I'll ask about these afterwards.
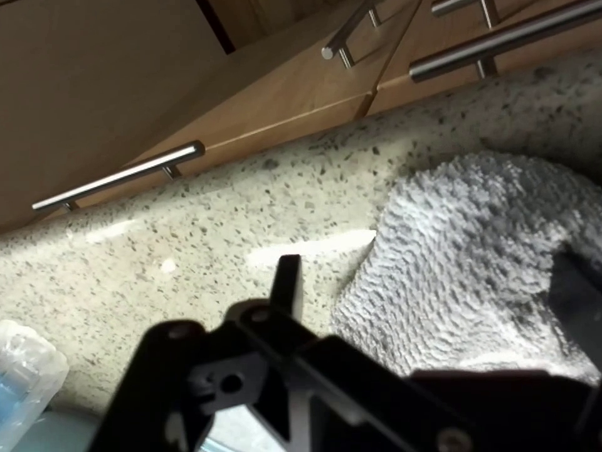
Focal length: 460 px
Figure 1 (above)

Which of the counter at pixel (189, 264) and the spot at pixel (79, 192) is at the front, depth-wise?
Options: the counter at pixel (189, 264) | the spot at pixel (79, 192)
the counter at pixel (189, 264)
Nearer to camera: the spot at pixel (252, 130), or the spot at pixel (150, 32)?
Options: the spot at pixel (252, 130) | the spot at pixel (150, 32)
the spot at pixel (252, 130)
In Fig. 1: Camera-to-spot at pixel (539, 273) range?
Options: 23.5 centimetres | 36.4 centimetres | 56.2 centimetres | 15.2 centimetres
15.2 centimetres
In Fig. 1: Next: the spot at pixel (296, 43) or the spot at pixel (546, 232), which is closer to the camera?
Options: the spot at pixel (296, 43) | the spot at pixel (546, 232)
the spot at pixel (546, 232)
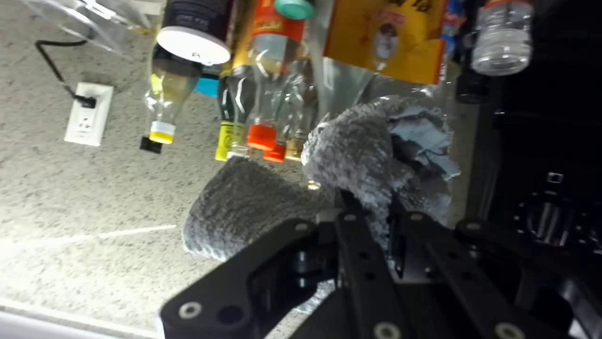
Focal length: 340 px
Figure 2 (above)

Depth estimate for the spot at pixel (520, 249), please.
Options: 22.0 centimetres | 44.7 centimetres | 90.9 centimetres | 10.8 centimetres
10.8 centimetres
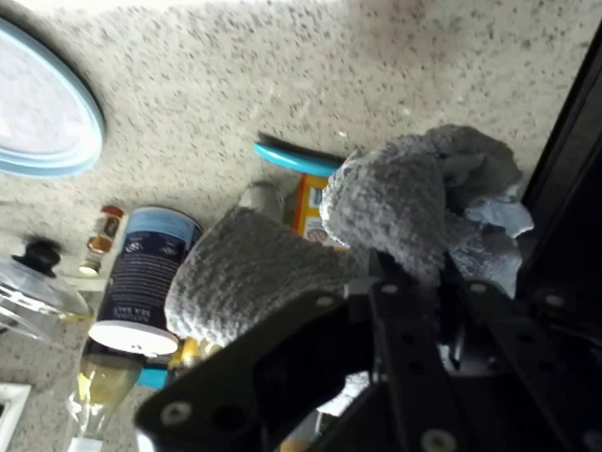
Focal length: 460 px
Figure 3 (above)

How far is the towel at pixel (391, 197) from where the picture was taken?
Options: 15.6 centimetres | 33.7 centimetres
15.6 centimetres
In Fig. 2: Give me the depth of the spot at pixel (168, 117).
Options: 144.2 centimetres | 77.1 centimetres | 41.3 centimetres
41.3 centimetres
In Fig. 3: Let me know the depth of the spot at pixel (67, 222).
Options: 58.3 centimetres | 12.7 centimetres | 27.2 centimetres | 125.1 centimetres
58.3 centimetres
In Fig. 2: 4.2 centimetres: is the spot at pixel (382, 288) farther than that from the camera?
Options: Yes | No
Yes
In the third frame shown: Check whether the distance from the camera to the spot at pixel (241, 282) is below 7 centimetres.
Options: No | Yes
No
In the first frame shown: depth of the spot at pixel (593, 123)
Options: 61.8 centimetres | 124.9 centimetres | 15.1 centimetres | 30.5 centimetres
15.1 centimetres
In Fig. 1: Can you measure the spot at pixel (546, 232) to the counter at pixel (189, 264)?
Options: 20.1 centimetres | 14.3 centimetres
20.1 centimetres
